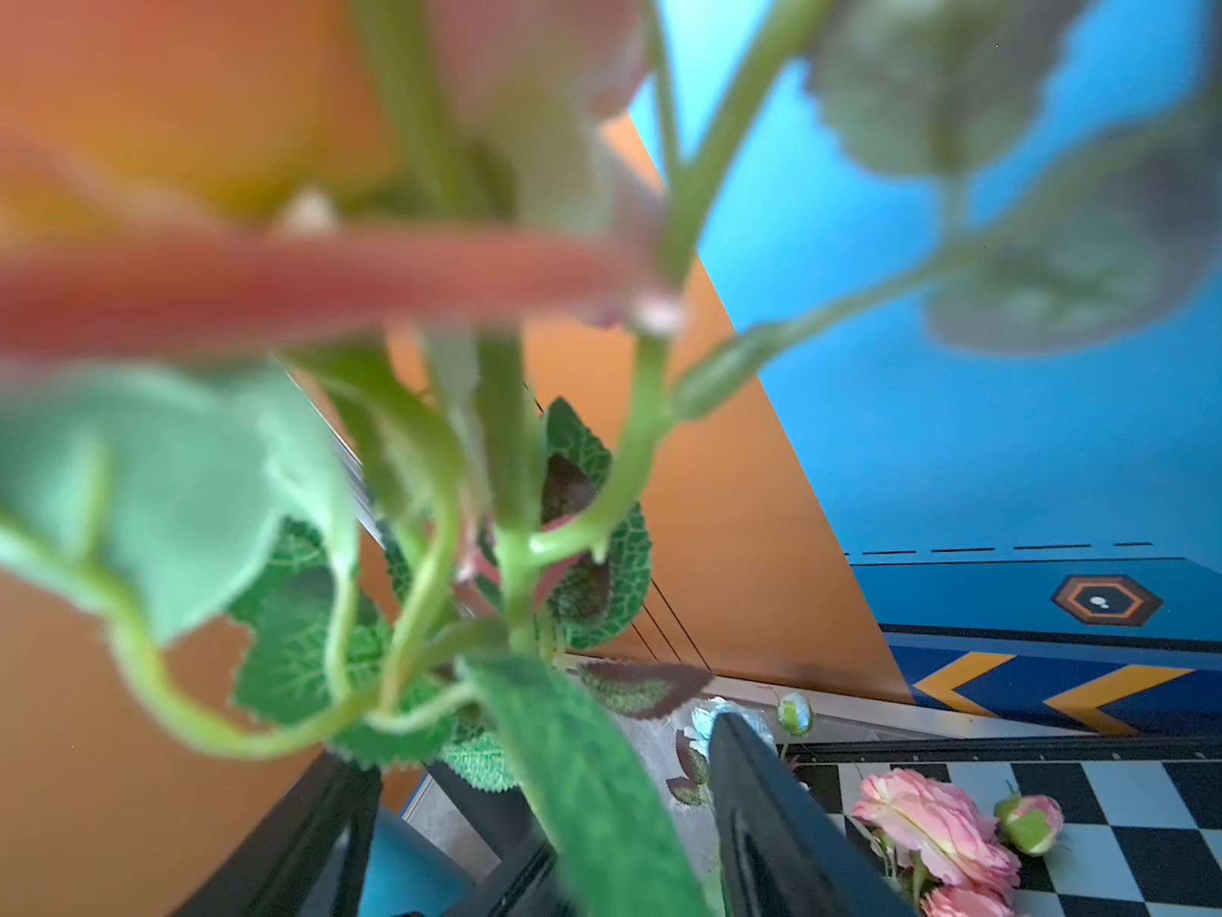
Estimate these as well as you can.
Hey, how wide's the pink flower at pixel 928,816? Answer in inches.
1.7 in.
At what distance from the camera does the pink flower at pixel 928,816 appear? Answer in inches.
11.7 in.
